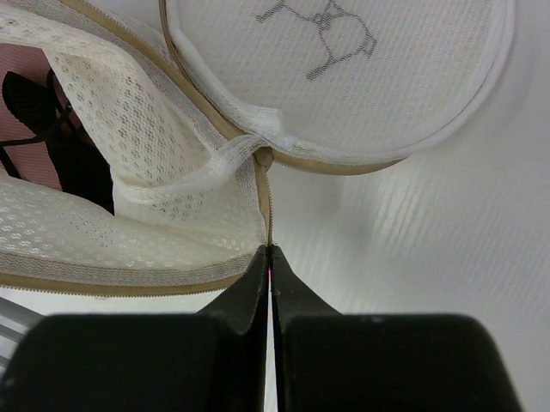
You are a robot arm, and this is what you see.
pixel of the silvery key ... Silvery key not found.
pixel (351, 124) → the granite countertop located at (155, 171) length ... Not in view.
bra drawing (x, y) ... (323, 68)
